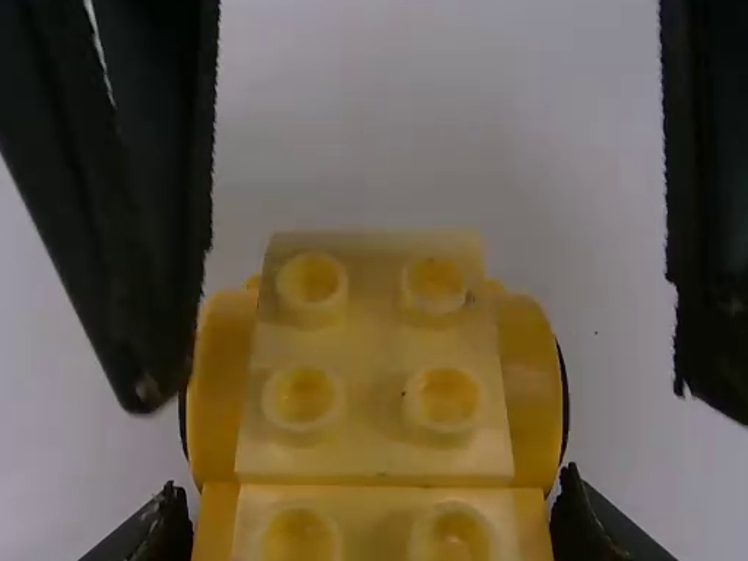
**In gripper coordinates, how is the yellow block build at 373,382 offset from the fingertips, in inches?**
right by 0.1; up by 1.3; back by 0.4

